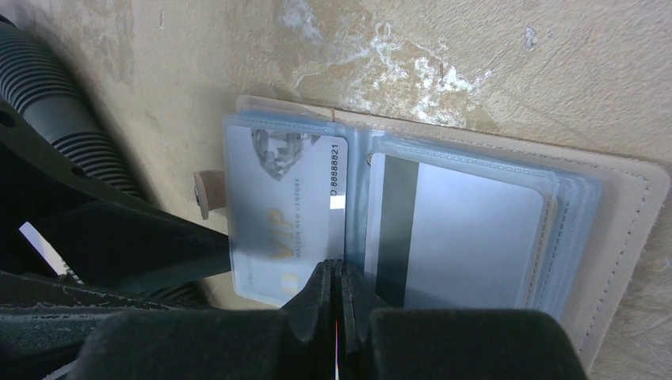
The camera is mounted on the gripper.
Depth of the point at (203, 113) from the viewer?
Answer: 192 millimetres.
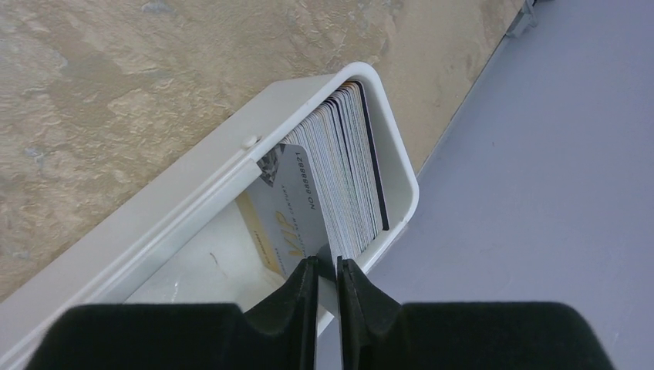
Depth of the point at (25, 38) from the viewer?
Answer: 117 millimetres.
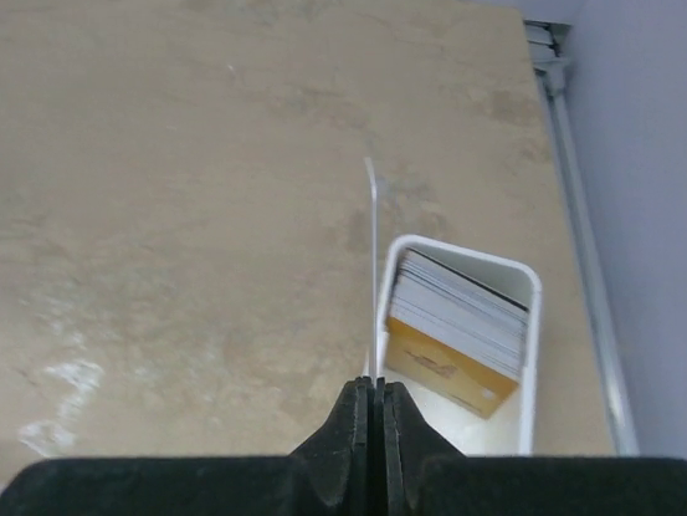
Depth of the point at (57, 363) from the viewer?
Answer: 337 millimetres.
